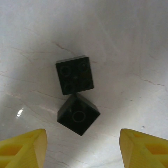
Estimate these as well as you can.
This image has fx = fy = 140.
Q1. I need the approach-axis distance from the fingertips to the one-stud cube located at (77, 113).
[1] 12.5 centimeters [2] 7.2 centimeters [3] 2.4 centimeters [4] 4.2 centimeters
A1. 4

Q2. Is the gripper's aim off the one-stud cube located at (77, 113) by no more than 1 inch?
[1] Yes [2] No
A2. 1

